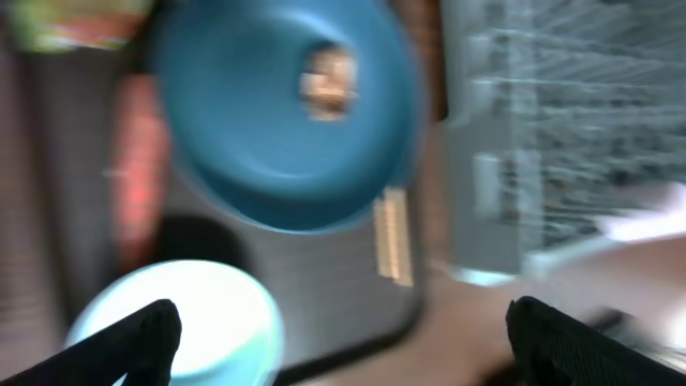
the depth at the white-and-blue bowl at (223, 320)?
270 millimeters

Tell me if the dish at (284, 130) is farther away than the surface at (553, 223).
no

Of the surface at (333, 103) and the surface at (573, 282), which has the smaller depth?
the surface at (333, 103)

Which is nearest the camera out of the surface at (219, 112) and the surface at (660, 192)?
the surface at (219, 112)

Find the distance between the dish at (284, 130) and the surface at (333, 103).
47 millimeters

